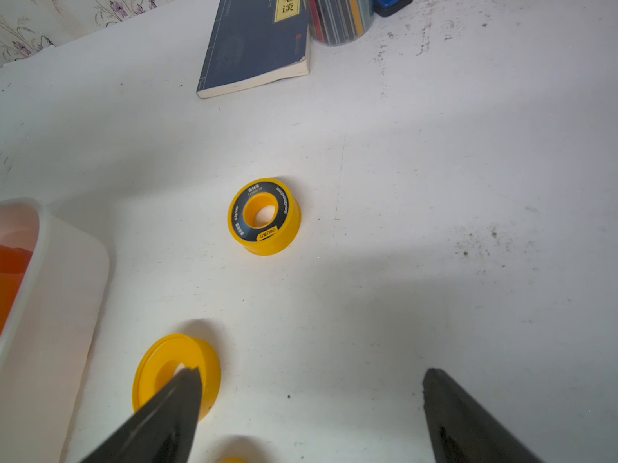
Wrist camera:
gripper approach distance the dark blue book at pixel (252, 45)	11 inches.
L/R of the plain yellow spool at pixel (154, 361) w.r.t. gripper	Left.
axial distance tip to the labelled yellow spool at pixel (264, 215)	5 inches.
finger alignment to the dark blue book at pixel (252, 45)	2 inches left; 5 inches up.
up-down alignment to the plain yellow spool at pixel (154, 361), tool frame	3 inches down.
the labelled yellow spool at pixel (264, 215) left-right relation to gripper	Left.
